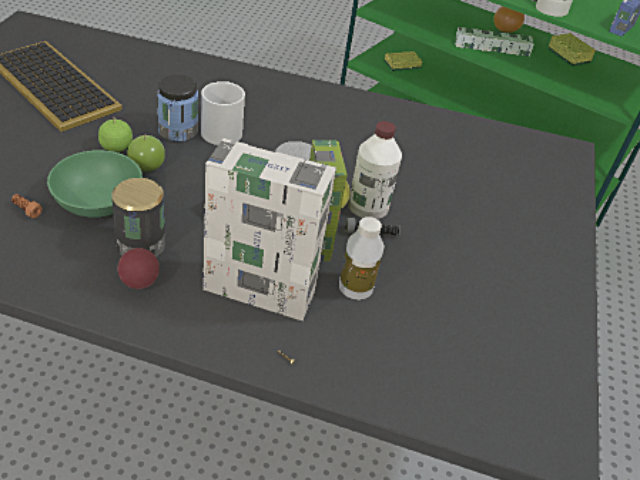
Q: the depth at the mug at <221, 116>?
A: The camera is 126.1 cm from the mug at <221, 116>.
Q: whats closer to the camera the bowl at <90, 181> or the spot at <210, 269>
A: The spot at <210, 269> is closest.
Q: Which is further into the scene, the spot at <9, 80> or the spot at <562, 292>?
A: The spot at <9, 80> is more distant.
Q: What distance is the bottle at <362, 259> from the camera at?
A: The bottle at <362, 259> sits about 101.3 cm away.
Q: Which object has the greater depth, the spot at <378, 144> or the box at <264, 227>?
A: The farther one is the spot at <378, 144>.
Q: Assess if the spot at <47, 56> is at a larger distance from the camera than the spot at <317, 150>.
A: yep
